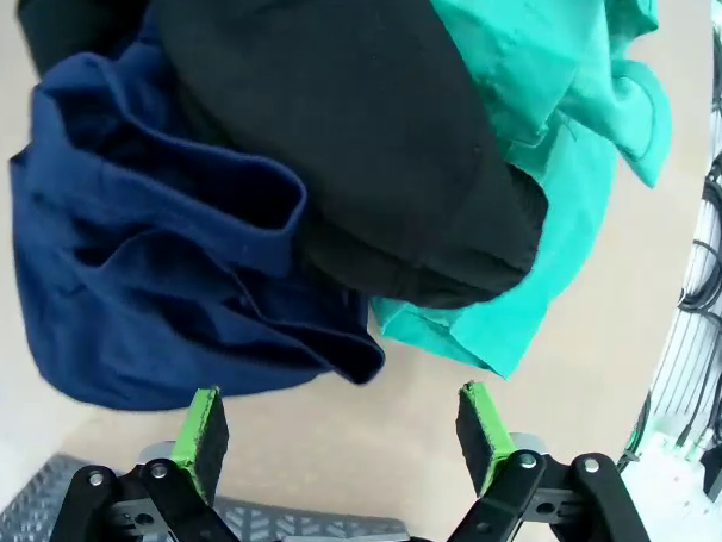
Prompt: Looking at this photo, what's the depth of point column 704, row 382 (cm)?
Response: approx. 47.4 centimetres

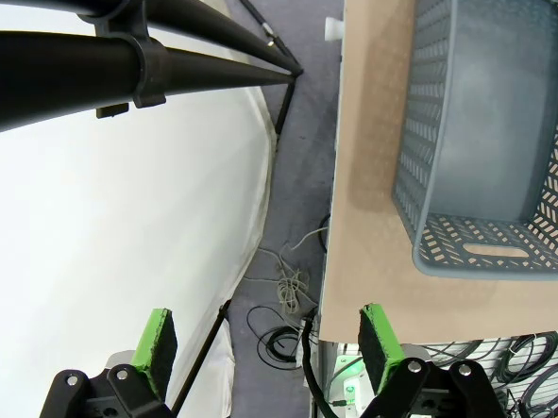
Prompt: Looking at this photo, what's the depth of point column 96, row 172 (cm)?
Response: approx. 37.2 centimetres

